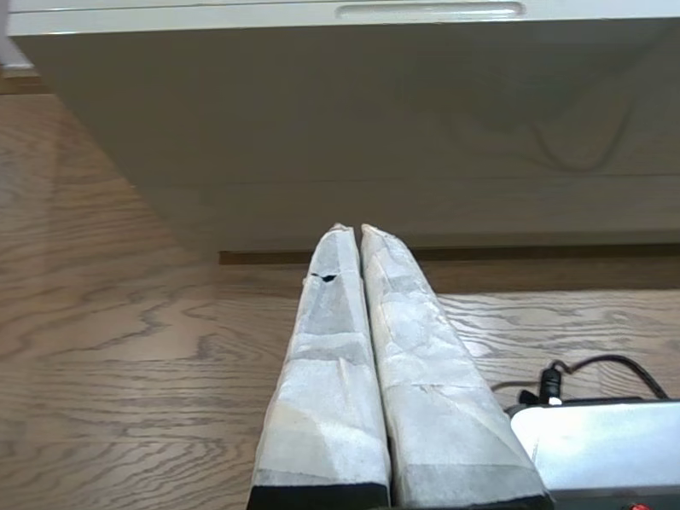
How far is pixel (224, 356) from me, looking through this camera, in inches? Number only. 36
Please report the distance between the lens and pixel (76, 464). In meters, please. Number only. 0.85
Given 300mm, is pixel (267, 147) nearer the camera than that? No.
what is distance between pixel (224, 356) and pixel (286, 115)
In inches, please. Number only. 21
